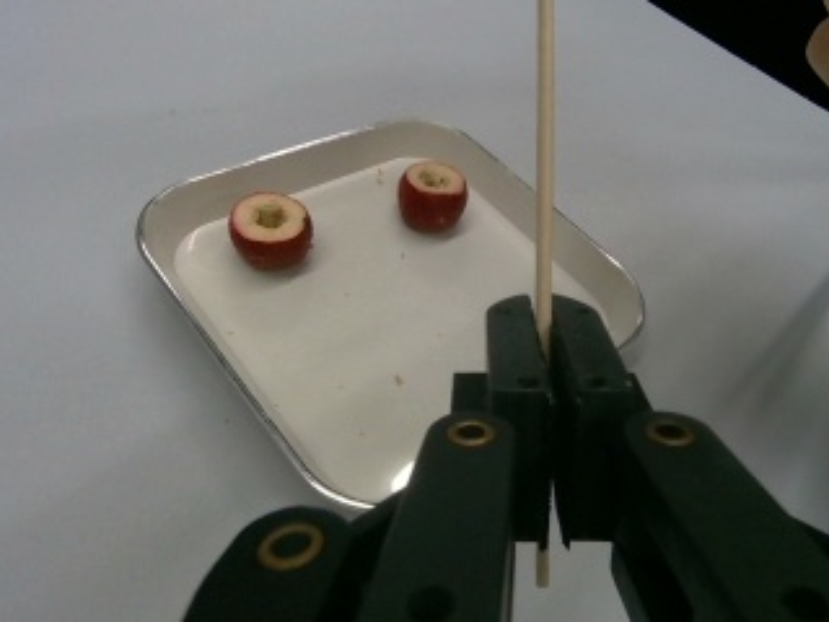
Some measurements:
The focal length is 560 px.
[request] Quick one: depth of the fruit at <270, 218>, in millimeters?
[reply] Estimated at 208 millimeters.
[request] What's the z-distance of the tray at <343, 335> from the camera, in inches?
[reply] Roughly 7.9 inches from the viewpoint.
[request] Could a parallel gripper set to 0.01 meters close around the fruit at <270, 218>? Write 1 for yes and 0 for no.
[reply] 0
